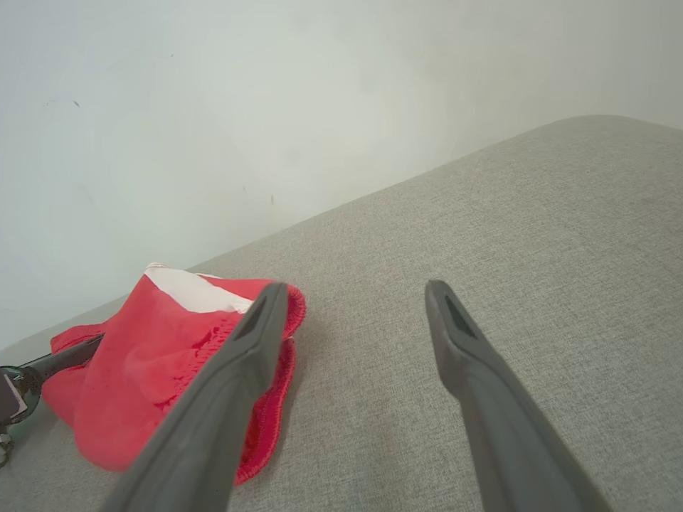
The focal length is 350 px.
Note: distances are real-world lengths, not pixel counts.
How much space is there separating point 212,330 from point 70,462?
0.476 ft

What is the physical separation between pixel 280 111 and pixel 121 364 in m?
0.43

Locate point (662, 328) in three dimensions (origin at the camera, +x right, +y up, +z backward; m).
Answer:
(0.160, -0.035, -0.155)

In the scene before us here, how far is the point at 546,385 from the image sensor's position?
0.16 meters

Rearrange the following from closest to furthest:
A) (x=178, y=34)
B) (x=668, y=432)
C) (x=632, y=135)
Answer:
(x=668, y=432) < (x=632, y=135) < (x=178, y=34)

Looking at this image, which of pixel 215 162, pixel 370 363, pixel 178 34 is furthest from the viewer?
pixel 215 162

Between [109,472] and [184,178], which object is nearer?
[109,472]

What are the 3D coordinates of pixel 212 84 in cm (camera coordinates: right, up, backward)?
(-18.7, 25.0, -53.9)

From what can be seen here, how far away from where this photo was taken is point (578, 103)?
555 millimetres

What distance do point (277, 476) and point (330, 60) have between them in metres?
0.53

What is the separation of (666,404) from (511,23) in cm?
56.2

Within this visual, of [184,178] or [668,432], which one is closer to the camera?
[668,432]

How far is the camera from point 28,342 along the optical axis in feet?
1.56

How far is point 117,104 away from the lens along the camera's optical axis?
0.55m

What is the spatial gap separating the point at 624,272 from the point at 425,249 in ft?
0.44

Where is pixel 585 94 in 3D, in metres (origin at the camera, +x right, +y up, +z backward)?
(0.401, 0.266, -0.549)

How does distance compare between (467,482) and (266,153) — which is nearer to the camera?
(467,482)

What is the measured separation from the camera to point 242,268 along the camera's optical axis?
1.286 ft

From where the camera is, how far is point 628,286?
181mm

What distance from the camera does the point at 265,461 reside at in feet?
0.59

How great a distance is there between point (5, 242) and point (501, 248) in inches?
32.15

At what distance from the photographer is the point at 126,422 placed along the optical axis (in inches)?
8.47

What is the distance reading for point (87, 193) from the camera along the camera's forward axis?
608mm
